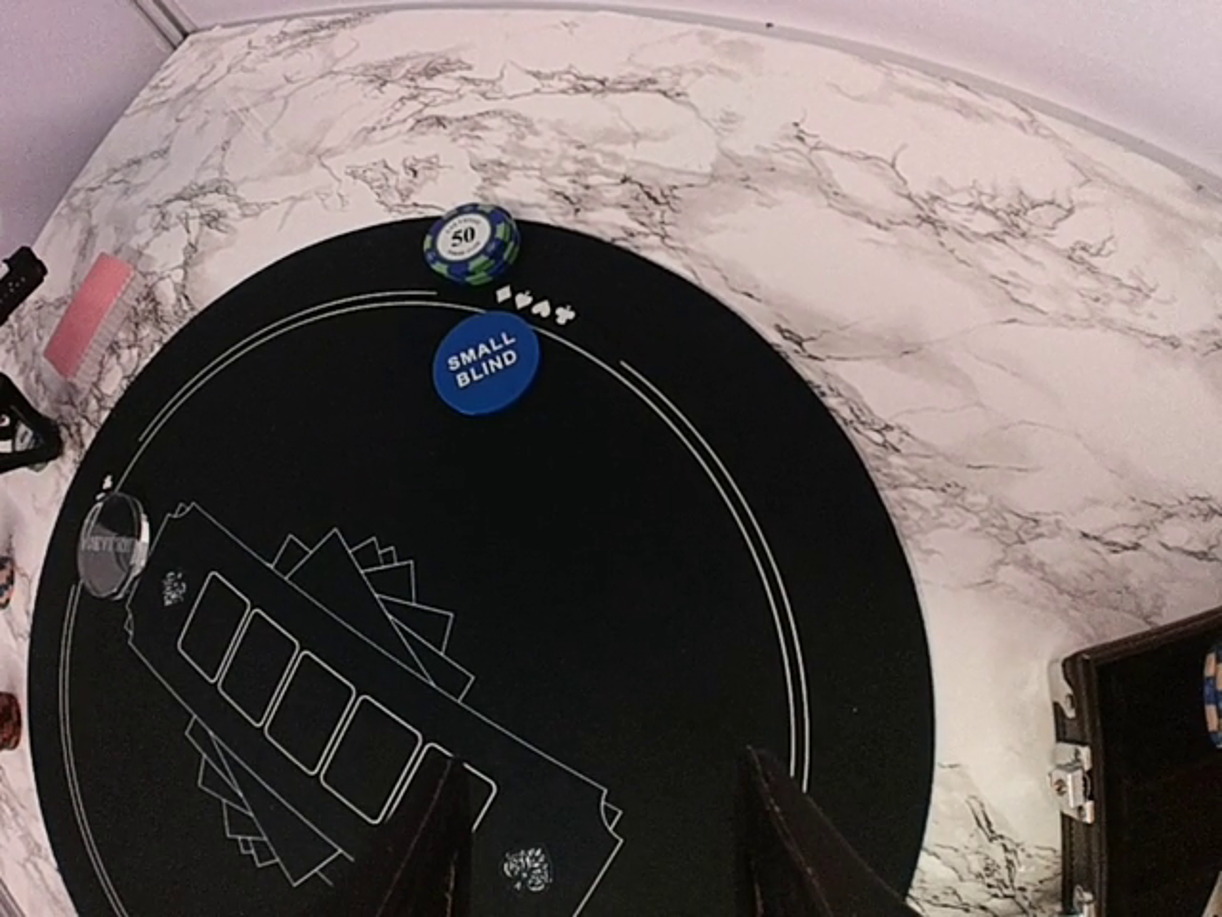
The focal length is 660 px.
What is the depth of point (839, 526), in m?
0.228
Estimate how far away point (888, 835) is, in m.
0.188
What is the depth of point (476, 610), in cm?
24.7
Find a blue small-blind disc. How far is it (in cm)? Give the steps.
Position in the image: (485, 363)
Edge pixels: (446, 403), (526, 323)
Apparent size = √((526 - 446)² + (403 - 323)²) = 113 px
Physical size ≈ 4.8 cm
Distance from the camera = focal length · physical size / apparent size = 660 · 4.8 / 113 = 28.0 cm
